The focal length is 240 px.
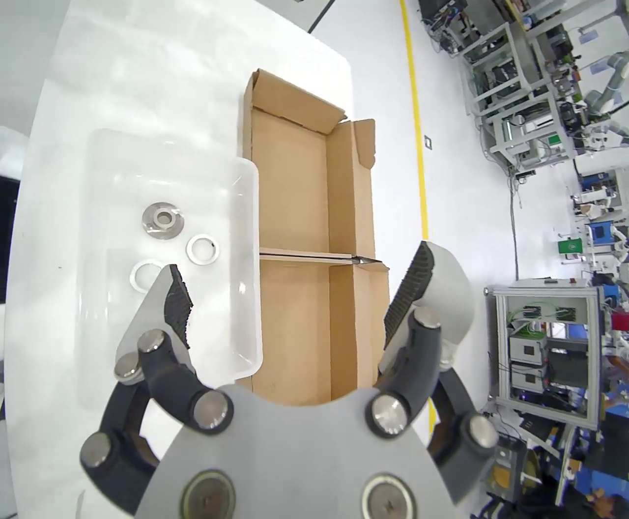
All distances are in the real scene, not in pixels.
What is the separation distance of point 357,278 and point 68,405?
48.1 cm

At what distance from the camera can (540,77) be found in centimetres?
264.0

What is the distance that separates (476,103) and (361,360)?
395.3 centimetres

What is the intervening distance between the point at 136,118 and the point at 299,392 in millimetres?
548

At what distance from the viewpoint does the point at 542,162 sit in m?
3.282

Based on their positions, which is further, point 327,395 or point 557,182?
point 557,182

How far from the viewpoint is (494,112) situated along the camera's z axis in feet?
9.977

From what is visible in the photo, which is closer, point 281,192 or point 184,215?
point 184,215

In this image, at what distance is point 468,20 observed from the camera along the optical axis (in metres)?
2.913

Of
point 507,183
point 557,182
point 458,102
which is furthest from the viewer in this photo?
point 557,182

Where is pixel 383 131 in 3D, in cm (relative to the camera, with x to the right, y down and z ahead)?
(62.3, -93.9, 182.2)

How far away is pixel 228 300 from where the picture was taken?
1.317 feet

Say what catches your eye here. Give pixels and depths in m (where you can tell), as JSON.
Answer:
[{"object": "hub", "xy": [163, 220], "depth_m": 0.352}, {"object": "tray", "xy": [245, 314], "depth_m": 0.358}, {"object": "ring", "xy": [203, 249]}]

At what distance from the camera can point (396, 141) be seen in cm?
189.9

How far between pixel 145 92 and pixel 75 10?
16.2 cm

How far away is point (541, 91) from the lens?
2680mm

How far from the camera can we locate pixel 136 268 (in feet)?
1.077

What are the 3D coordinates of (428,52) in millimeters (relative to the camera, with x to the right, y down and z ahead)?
(1362, -2158, 2411)
